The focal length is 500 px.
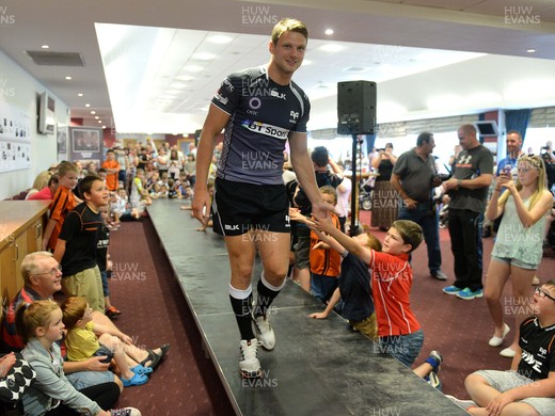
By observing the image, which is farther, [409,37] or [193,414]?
[409,37]

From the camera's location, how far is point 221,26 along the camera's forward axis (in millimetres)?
5573

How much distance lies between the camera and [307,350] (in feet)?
9.42

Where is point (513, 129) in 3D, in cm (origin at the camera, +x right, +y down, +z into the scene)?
(625, -208, 1339)

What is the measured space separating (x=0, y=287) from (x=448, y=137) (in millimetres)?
15619

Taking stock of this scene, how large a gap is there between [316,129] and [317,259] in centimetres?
1950

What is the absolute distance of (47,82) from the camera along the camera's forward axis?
393 inches

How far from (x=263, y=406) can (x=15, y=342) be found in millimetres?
1583

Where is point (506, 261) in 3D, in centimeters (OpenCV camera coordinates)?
(164, 39, 363)

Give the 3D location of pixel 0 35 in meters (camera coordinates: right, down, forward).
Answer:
(-3.33, -2.07, 5.96)

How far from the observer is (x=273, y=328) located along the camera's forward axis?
10.6 ft

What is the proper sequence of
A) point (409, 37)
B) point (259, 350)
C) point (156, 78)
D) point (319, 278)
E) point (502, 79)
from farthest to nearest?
point (156, 78) → point (502, 79) → point (409, 37) → point (319, 278) → point (259, 350)

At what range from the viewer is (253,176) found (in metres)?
2.37

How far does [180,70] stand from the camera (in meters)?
13.6

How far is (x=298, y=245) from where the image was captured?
169 inches

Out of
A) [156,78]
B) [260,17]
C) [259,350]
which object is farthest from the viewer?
[156,78]

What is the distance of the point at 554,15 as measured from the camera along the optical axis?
5.67 meters

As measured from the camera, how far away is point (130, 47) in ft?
33.7

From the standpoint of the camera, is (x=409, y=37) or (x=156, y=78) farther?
(x=156, y=78)

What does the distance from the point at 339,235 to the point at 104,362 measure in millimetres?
1656

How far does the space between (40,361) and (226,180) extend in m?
1.21

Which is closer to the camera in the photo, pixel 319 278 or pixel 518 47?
pixel 319 278

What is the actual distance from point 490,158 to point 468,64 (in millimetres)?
7853
